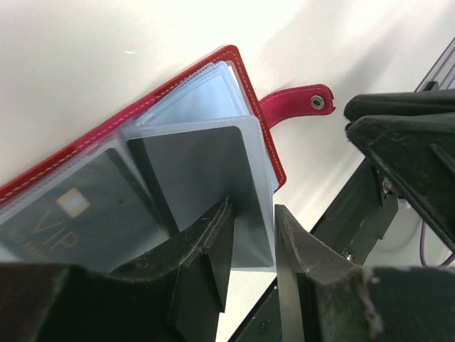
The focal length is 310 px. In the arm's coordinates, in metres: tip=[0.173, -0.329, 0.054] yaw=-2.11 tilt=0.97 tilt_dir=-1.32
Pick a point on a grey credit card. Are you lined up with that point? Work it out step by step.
Grey credit card: at (89, 221)
Going straight down, the gripper lands at: (252, 208)
Gap right in the image ≈ -0.062 m
Gap up in the image ≈ 0.000 m
Image right, in the arm's axes = (cos(yaw), sin(yaw)) = (cos(-2.11), sin(-2.11)) = (-0.513, -0.858)
Image up, in the arm's axes = (-sin(yaw), cos(yaw)) = (0.858, -0.513)
Move = gap right × image right + gap up × image up = -0.062 × (-0.513, -0.858) + 0.000 × (0.858, -0.513) = (0.032, 0.053) m
Goal = tip + move = (0.173, -0.329) + (0.032, 0.053) = (0.205, -0.276) m
Length of the move = √(0.032² + 0.053²) = 0.062 m
Lined up (within 0.02 m)? 0.062 ≥ 0.02, so no
